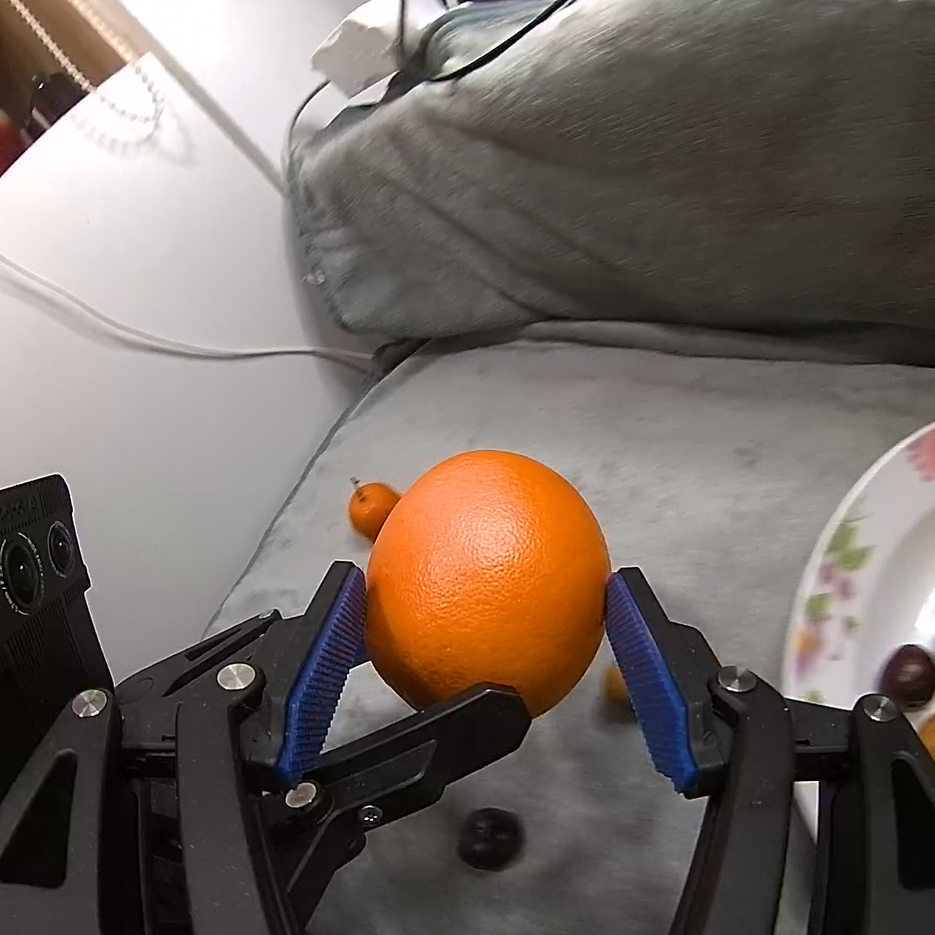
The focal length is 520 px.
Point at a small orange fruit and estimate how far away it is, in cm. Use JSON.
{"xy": [375, 499], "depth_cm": 33.0}
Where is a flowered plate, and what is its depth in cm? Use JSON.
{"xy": [878, 580], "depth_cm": 13.8}
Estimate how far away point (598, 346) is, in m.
0.330
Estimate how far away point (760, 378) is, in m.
0.241
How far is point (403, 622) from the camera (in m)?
0.111
